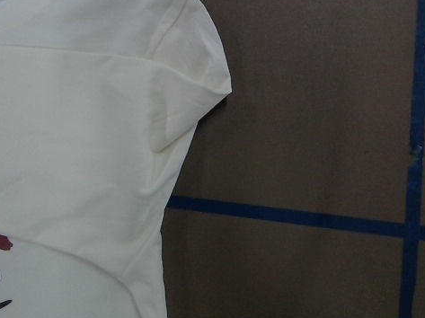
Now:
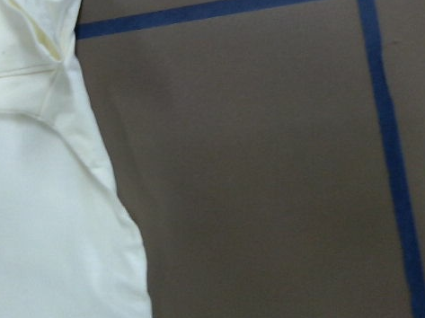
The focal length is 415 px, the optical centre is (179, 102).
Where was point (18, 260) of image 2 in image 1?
out of view
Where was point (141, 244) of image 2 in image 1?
out of view
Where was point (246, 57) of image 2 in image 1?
[302, 265]
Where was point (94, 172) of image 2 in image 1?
out of view
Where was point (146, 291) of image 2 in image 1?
out of view
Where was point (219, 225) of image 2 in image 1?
out of view
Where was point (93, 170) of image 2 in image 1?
out of view
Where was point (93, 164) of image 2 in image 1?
out of view
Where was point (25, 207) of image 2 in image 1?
out of view
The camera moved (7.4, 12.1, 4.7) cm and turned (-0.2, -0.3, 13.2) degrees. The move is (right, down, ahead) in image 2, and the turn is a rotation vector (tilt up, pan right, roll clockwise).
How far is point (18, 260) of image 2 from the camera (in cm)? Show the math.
In image 1: out of view, so can't triangulate
Depth by eye ≈ 26.1 cm
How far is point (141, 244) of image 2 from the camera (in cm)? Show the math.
In image 1: out of view, so can't triangulate
Depth by eye ≈ 25.4 cm
